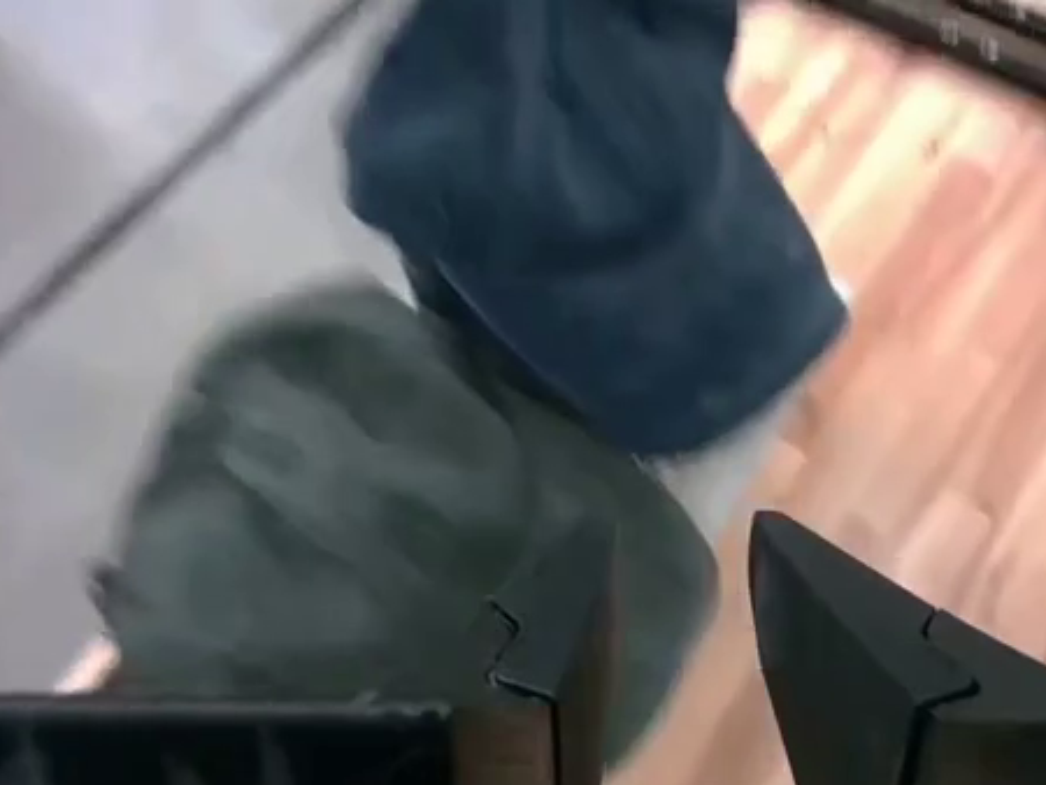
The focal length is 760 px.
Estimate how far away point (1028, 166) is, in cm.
59.7
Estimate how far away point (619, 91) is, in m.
0.29
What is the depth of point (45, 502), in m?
1.45
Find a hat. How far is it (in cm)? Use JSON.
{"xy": [366, 479], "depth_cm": 27.3}
